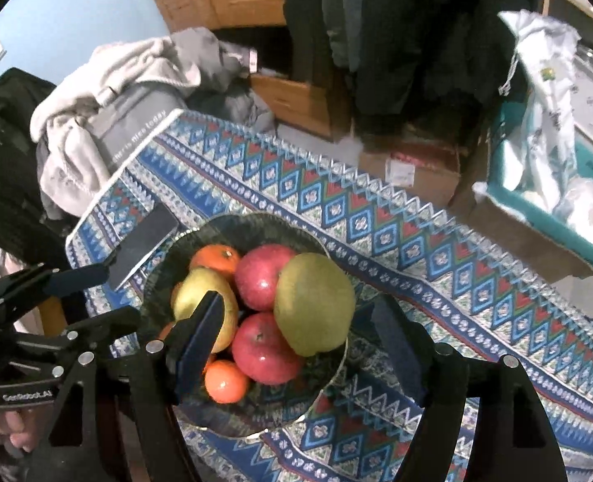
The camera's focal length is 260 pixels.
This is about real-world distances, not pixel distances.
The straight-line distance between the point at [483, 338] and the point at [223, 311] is 10.3in.
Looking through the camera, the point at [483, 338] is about 8.1in away.
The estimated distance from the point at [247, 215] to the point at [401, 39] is 14.4in.
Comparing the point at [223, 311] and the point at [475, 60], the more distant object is the point at [475, 60].
